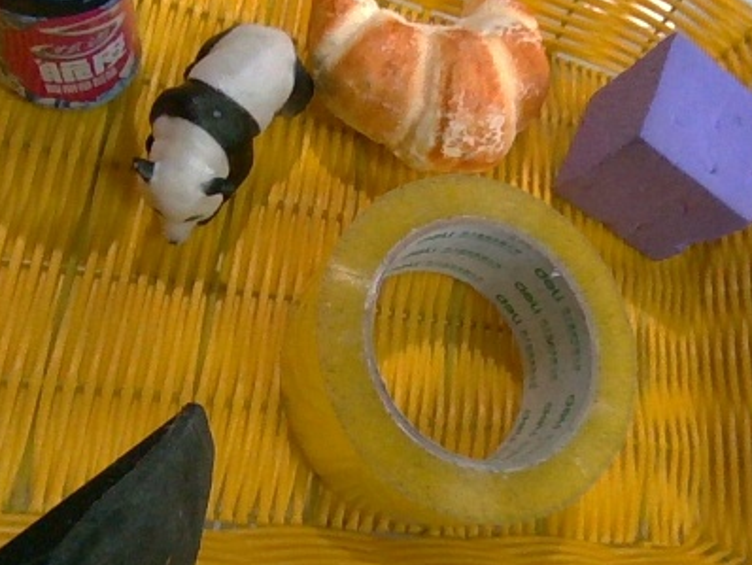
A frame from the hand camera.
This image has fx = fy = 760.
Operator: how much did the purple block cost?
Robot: i can't tell what the purple block cost from a photo.
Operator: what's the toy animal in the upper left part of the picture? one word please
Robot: panda
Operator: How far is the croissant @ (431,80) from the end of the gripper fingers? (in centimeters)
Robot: About 18.7 cm.
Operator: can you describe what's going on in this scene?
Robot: a handful of items are spread out on a yellow woven surface that looks like a basket. there's a big roll of tape near the middle, with a black and white toy, a bread-like item, a purple block and part of a labelled container around it. a dark pointed shape, probably part of the gripper, pokes in at the bottom left.
